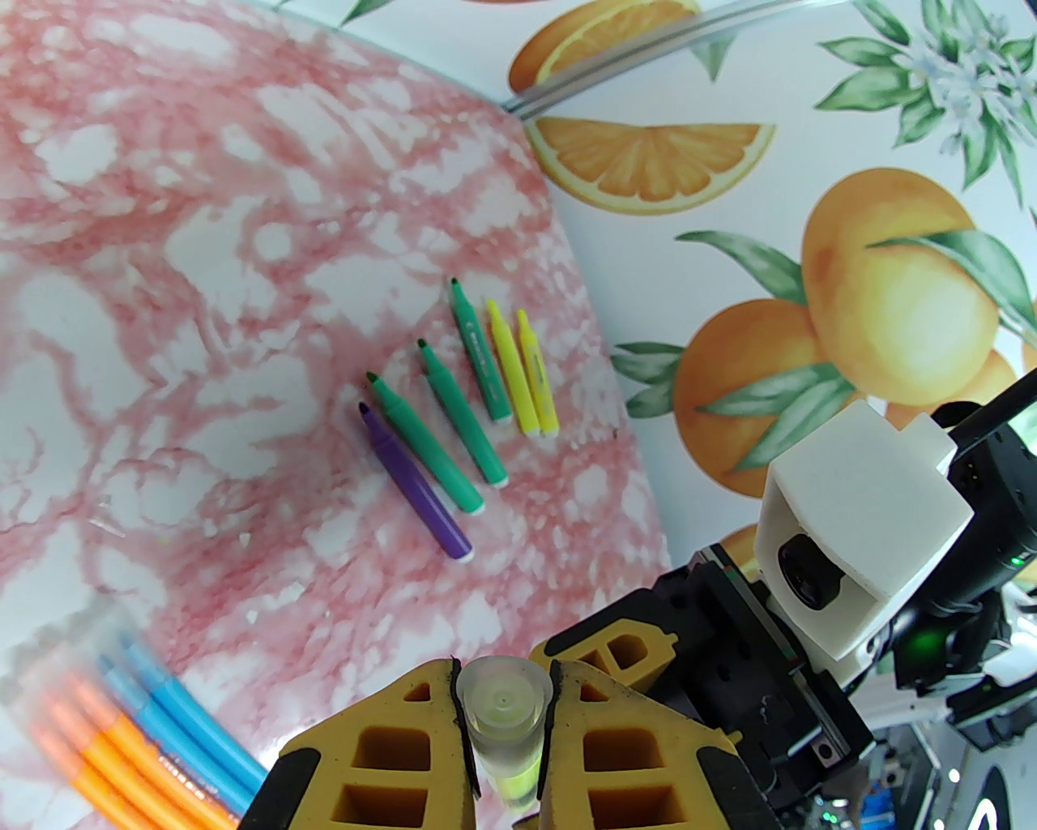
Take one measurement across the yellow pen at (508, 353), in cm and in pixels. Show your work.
Real size ~ 11.8 cm
Edge pixels: (492, 300), (532, 433)
Size in the image = sqrt((532 - 492)**2 + (433 - 300)**2) = 139 px
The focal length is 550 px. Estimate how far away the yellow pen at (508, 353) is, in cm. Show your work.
Distance from the camera = focal length * real size / size in the image = 550 * 11.8 / 139 = 46.7 cm
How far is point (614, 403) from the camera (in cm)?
67.7
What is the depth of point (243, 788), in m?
0.172
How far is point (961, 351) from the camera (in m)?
0.504
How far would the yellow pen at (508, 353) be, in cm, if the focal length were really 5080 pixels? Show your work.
Distance from the camera = focal length * real size / size in the image = 5080 * 11.8 / 139 = 431.3 cm
